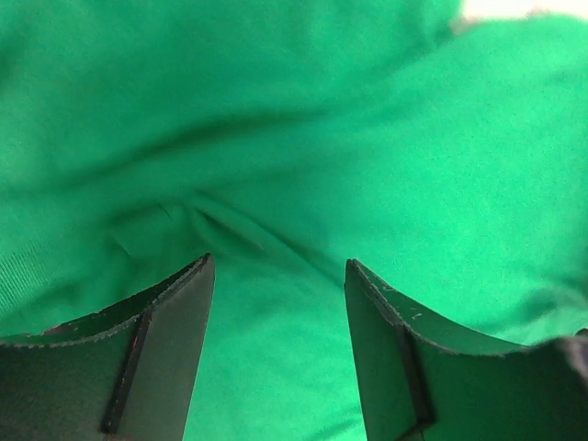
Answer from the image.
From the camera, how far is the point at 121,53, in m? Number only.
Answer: 0.112
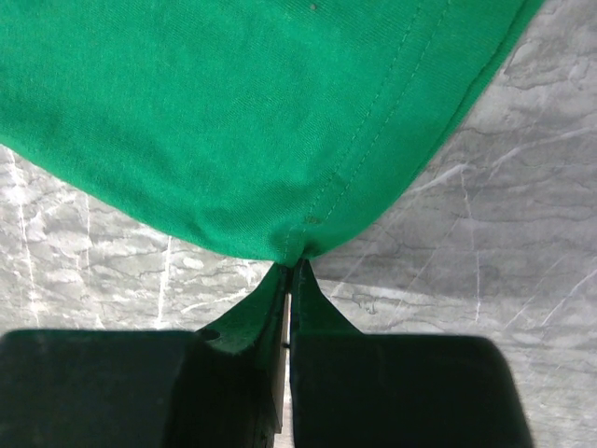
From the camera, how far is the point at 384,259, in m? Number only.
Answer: 0.138
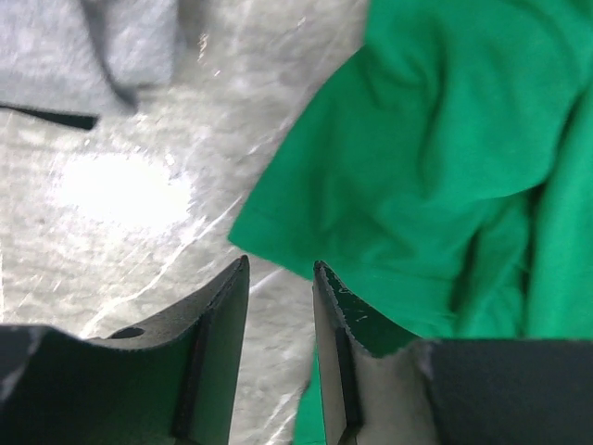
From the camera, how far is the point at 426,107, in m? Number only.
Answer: 0.157
